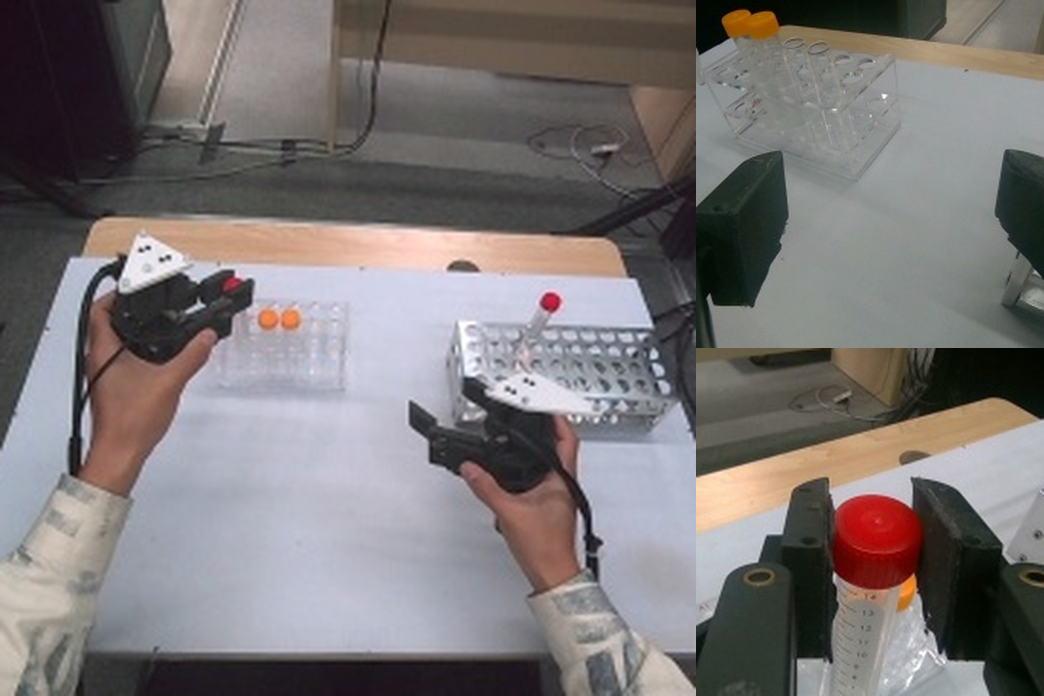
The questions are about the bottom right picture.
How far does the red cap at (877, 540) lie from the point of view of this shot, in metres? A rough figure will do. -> approximately 0.09 m
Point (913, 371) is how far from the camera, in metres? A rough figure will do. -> approximately 1.94 m
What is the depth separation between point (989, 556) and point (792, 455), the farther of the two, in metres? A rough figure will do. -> approximately 0.41 m
